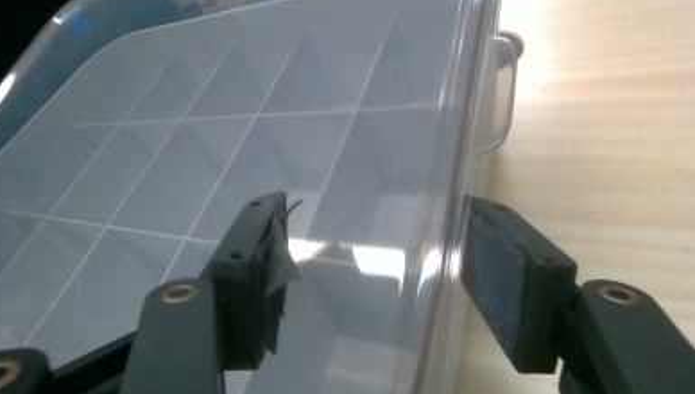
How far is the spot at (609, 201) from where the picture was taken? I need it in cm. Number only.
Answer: 18.7
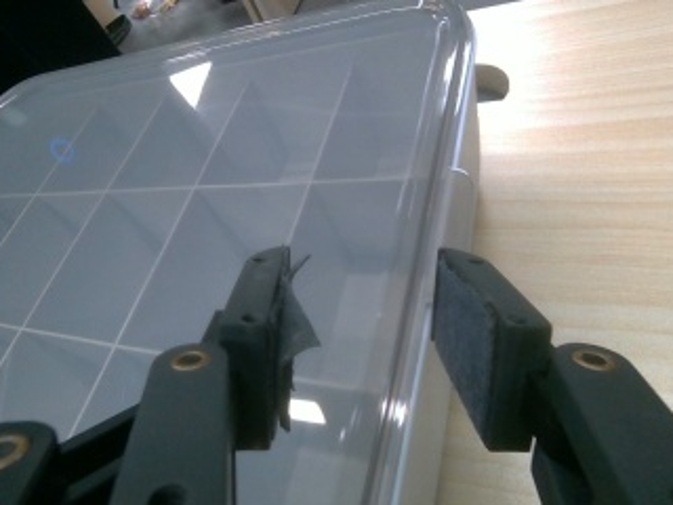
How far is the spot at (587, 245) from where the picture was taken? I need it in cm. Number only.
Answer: 20.2
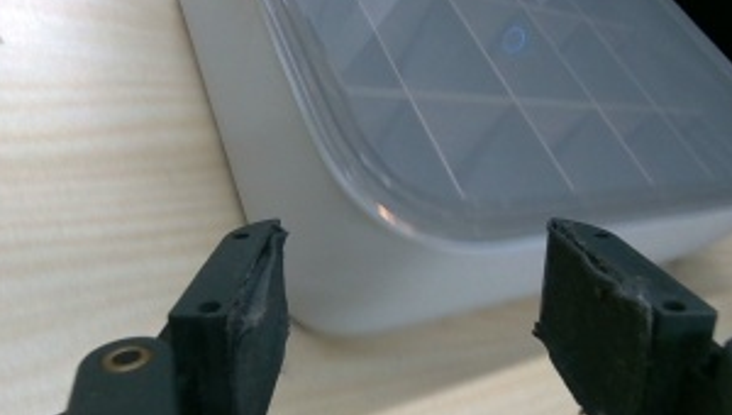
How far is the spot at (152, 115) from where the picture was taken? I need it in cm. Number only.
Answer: 22.1
